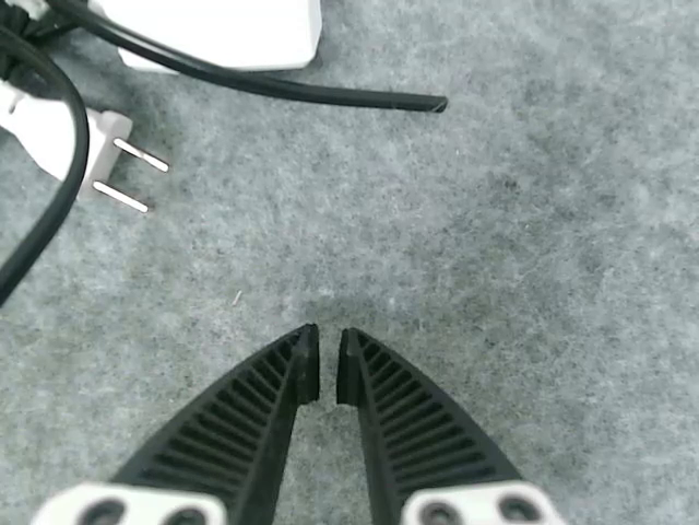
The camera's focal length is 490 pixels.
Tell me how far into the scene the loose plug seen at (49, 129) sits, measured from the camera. About 123mm
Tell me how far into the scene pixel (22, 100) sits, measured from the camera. About 125mm
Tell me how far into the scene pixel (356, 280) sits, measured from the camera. About 142mm
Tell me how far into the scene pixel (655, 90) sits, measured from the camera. About 154mm
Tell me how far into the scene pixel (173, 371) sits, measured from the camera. About 136mm
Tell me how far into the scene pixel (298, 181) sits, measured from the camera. About 143mm
